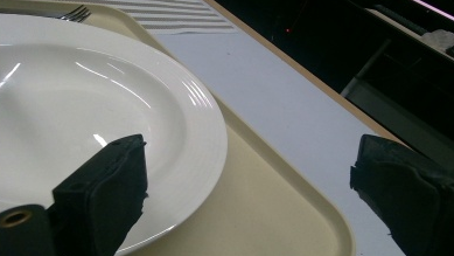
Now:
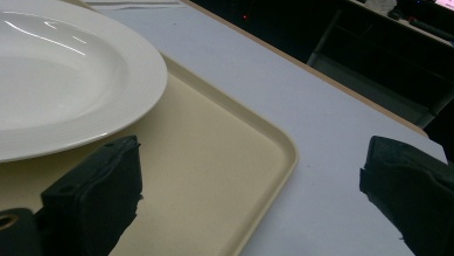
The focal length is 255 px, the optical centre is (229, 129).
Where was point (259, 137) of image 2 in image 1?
[311, 213]
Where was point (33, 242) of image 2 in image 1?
on the gripper
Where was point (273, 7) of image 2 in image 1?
[319, 25]
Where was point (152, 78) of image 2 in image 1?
[211, 146]
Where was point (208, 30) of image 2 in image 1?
[260, 63]
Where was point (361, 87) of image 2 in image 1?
[400, 120]
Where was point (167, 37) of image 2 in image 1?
[220, 71]
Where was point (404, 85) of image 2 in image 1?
[450, 127]
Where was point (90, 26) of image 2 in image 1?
[151, 67]
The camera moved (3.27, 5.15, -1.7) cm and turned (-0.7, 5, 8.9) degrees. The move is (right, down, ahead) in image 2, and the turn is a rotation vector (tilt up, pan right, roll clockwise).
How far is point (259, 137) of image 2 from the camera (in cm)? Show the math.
Match in image 1: (311, 213)
Lens distortion: small
With the camera's turn undone = (311, 213) rotated by (0.7, -5, -8.9) degrees = (298, 196)
Parallax in y = 196 - 137 = 59 px
Pixels from centre = 196 - 129 = 67 px
Depth = (focal length * move down - pixels from centre * move ahead) / parallax = (255 * 5.15 - 67 * (-1.7)) / 59 = (1313.25 - (-113.9)) / 59 = 1427.15 / 59 = 24.2 cm
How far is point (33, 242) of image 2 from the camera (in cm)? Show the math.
Match in image 1: it moves with the camera, so can't triangulate
Estimated depth ≈ 5.0 cm
